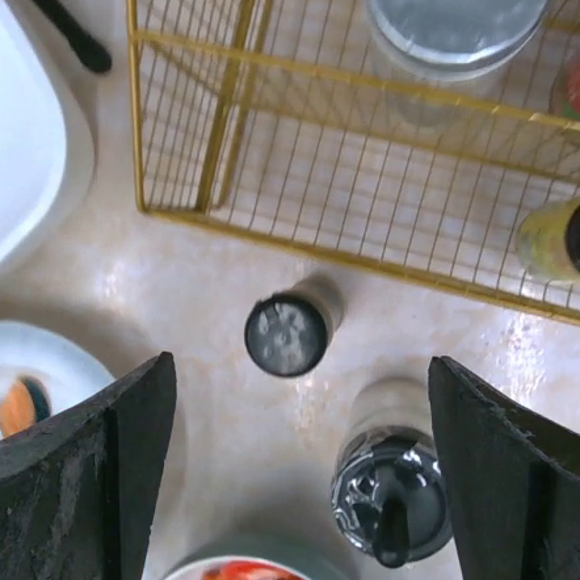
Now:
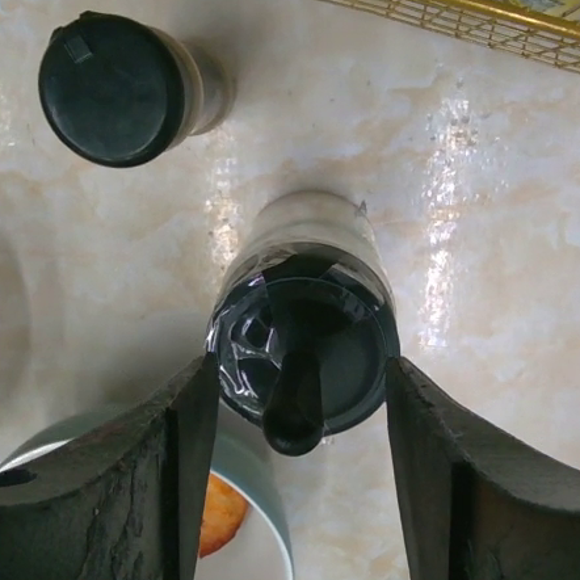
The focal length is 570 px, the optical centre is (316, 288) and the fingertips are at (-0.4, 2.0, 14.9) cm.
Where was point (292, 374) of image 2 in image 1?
[391, 516]
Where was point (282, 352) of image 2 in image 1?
[382, 500]
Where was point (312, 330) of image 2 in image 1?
[403, 486]
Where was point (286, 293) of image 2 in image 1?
[385, 461]
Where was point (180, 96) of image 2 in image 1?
[325, 334]
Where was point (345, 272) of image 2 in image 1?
[423, 449]
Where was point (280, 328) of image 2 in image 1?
[381, 484]
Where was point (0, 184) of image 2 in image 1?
[182, 366]
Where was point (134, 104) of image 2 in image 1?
[299, 343]
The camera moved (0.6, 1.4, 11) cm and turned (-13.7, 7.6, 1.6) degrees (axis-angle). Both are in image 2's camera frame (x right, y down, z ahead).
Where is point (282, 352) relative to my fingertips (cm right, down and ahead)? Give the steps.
Match in image 1: (382, 500)
Lens distortion: small
Without the rotation = (382, 500) rotated by (13.7, -7.6, -1.6) degrees = (308, 353)
Shift in x = 308 - 282 = 26 px
Pixels from centre = 308 - 316 = -8 px
Depth = (focal length × move right - pixels from centre × move ahead) / shift = (570 × 0.6 - (-8) × 11) / 26 = (342 - (-88)) / 26 = 430 / 26 = 16.5 cm
Right of the camera = (x - centre x) × depth / focal length = (282 - 316) × 16.5 / 570 = -1.0 cm
Down from the camera = (y - centre y) × depth / focal length = (352 - 288) × 16.5 / 570 = 1.9 cm
Offset = (right, down, depth) - fingertips = (-1.0, 1.9, 16.5) - (-0.4, 2.0, 14.9) = (-0.6, -0.1, 1.6) cm
Between the fingers? maybe
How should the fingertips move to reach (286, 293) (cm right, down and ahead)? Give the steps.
Match in image 1: (385, 461)
Lens distortion: small, but the shift is too small to rely on once the turn is undone
Depth ≈ 16.9 cm
Right of the camera = (x - centre x) × depth / focal length = (286 - 316) × 16.9 / 570 = -0.9 cm
Down from the camera = (y - centre y) × depth / focal length = (293 - 288) × 16.9 / 570 = 0.1 cm
Offset = (right, down, depth) - fingertips = (-0.9, 0.1, 16.9) - (-0.4, 2.0, 14.9) = (-0.5, -1.9, 2.0) cm
Between the fingers? no
